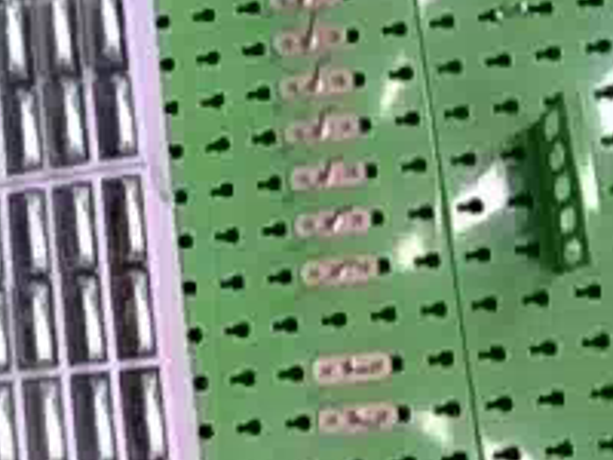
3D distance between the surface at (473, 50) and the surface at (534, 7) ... 7.8 centimetres.
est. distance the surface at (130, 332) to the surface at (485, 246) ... 37.6 centimetres.
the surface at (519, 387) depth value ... 68.7 centimetres.
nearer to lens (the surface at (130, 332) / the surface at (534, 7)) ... The surface at (130, 332).
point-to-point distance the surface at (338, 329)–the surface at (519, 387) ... 18.4 centimetres.
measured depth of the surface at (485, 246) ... 71.1 centimetres.
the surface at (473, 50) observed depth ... 74.7 centimetres.
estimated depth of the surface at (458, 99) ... 73.7 centimetres.
